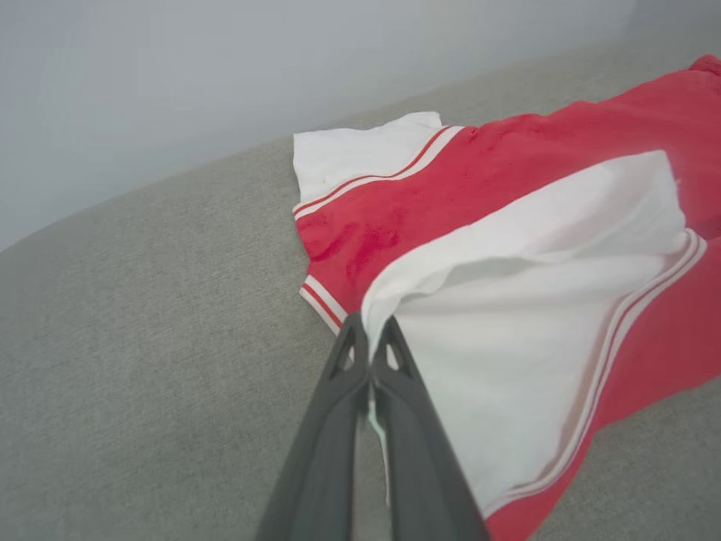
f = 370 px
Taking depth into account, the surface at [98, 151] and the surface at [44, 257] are 186 mm apart.
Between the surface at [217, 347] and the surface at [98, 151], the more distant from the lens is the surface at [98, 151].
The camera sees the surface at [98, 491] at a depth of 221 mm.
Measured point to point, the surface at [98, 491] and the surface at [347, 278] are 195 mm apart.
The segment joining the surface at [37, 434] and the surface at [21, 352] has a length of 74 mm.
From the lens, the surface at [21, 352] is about 281 mm away.
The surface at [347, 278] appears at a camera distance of 248 mm.
